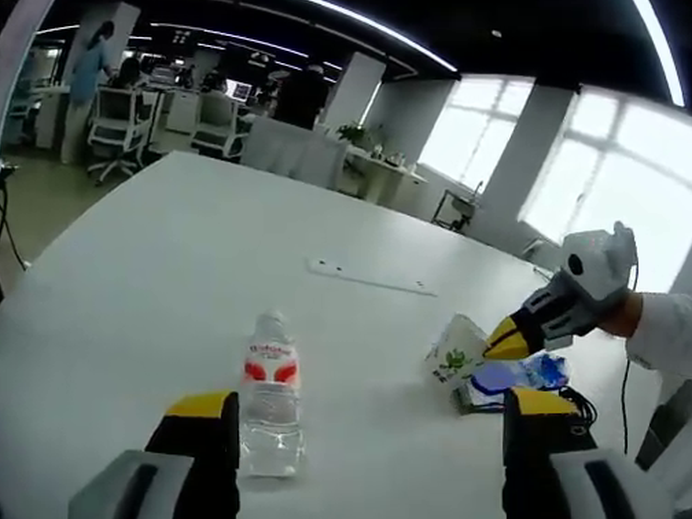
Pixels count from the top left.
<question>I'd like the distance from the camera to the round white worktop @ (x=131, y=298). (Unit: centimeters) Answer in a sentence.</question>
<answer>From the lens, the round white worktop @ (x=131, y=298) is about 27.9 centimeters away.</answer>
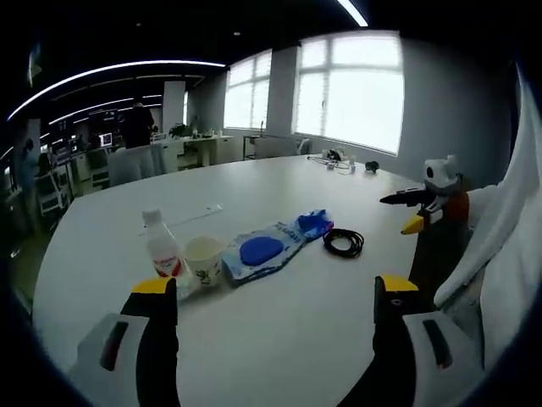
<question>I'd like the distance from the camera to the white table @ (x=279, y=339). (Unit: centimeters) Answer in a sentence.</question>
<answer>From the lens, the white table @ (x=279, y=339) is about 21.5 centimeters away.</answer>
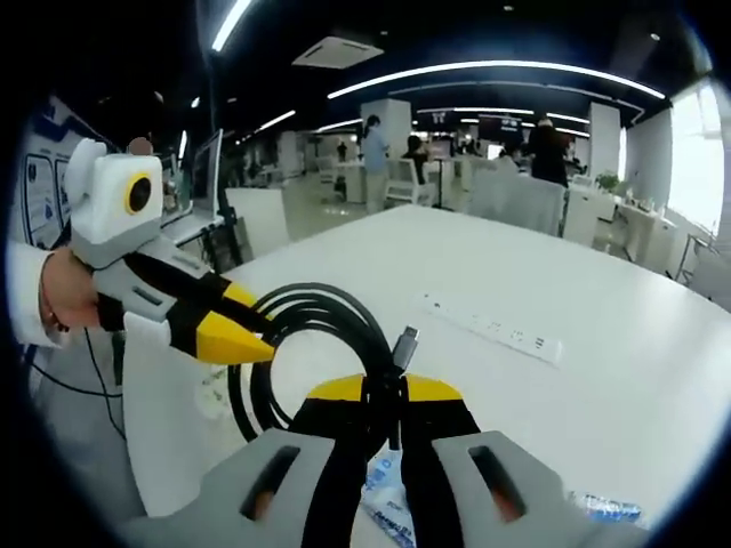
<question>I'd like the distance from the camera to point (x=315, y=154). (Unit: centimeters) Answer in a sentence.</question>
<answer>From the lens, point (x=315, y=154) is about 505.3 centimeters away.</answer>
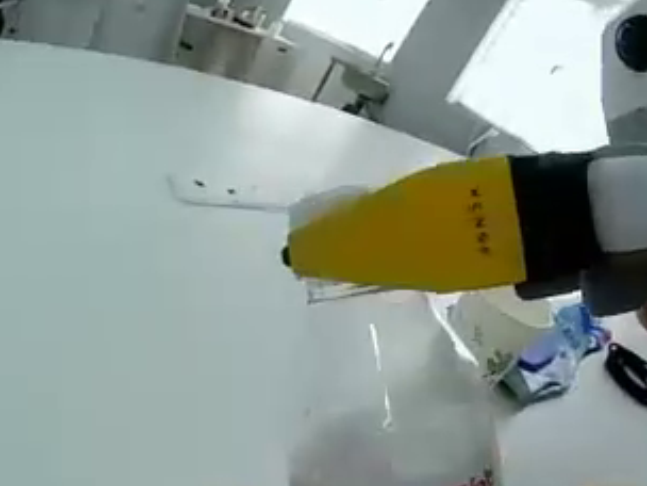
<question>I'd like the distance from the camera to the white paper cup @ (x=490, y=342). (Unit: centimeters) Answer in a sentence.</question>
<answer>From the lens, the white paper cup @ (x=490, y=342) is about 27.0 centimeters away.</answer>
